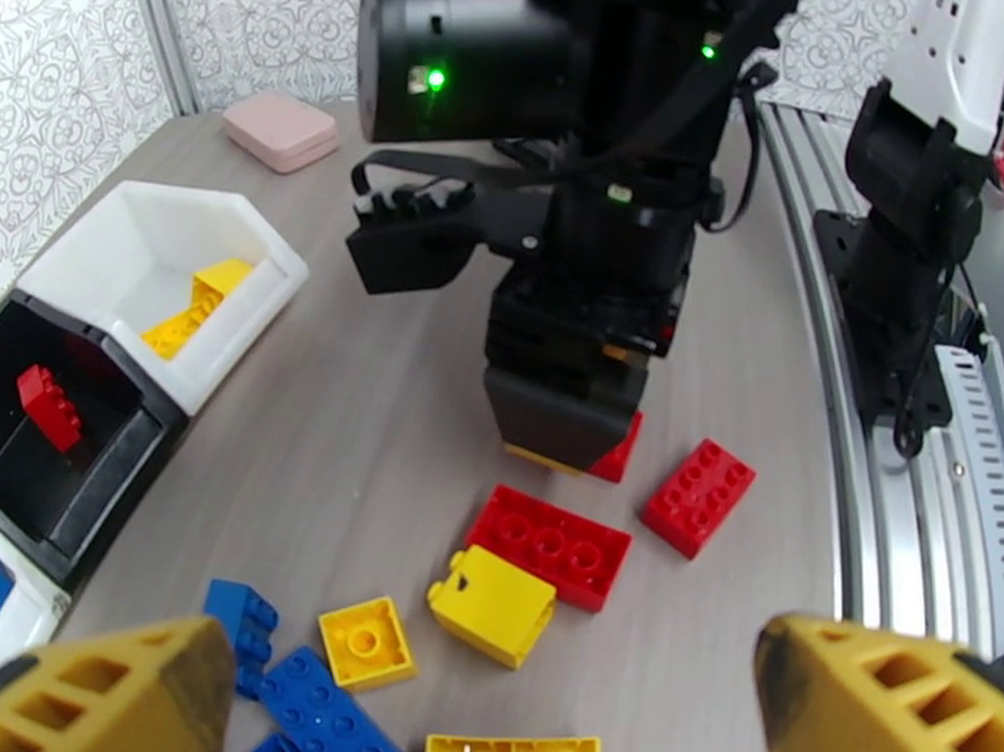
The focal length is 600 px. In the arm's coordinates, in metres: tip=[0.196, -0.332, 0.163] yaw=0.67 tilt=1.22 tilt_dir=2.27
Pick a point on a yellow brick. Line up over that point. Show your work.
Yellow brick: at (367, 649)
Spot straight below the gripper: (519, 745)
Gap right in the picture ~ -0.060 m
Gap up in the picture ~ 0.041 m
Picture right, in the arm's axes = (cos(yaw), sin(yaw)) = (cos(0.67), sin(0.67)) = (0.784, 0.621)
Picture up, in the arm's axes = (-sin(yaw), cos(yaw)) = (-0.621, 0.784)
Move = gap right * picture right + gap up * picture up = -0.060 * (0.784, 0.621) + 0.041 * (-0.621, 0.784) = (-0.073, -0.005) m
Target = tip + move = (0.196, -0.332) + (-0.073, -0.005) = (0.123, -0.337) m
Length of the move = sqrt((-0.073)**2 + (-0.005)**2) = 0.073 m
Lined up already (within 0.02 m)? 0.073 >= 0.02, so no
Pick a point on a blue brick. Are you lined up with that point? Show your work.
Blue brick: at (318, 715)
Spot straight below the gripper: (519, 745)
Gap right in the picture ~ -0.077 m
Gap up in the picture ~ 0.010 m
Picture right, in the arm's axes = (cos(yaw), sin(yaw)) = (cos(0.67), sin(0.67)) = (0.784, 0.621)
Picture up, in the arm's axes = (-sin(yaw), cos(yaw)) = (-0.621, 0.784)
Move = gap right * picture right + gap up * picture up = -0.077 * (0.784, 0.621) + 0.010 * (-0.621, 0.784) = (-0.067, -0.040) m
Target = tip + move = (0.196, -0.332) + (-0.067, -0.040) = (0.129, -0.372) m
Length of the move = sqrt((-0.067)**2 + (-0.040)**2) = 0.078 m
Lined up (within 0.02 m)? 0.078 >= 0.02, so no
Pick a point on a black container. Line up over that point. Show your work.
Black container: at (12, 452)
Spot straight below the gripper: (519, 745)
Gap right in the picture ~ -0.342 m
Gap up in the picture ~ 0.146 m
Picture right, in the arm's axes = (cos(yaw), sin(yaw)) = (cos(0.67), sin(0.67)) = (0.784, 0.621)
Picture up, in the arm's axes = (-sin(yaw), cos(yaw)) = (-0.621, 0.784)
Move = gap right * picture right + gap up * picture up = -0.342 * (0.784, 0.621) + 0.146 * (-0.621, 0.784) = (-0.359, -0.098) m
Target = tip + move = (0.196, -0.332) + (-0.359, -0.098) = (-0.163, -0.430) m
Length of the move = sqrt((-0.359)**2 + (-0.098)**2) = 0.372 m
Lined up already (within 0.02 m)? 0.372 >= 0.02, so no
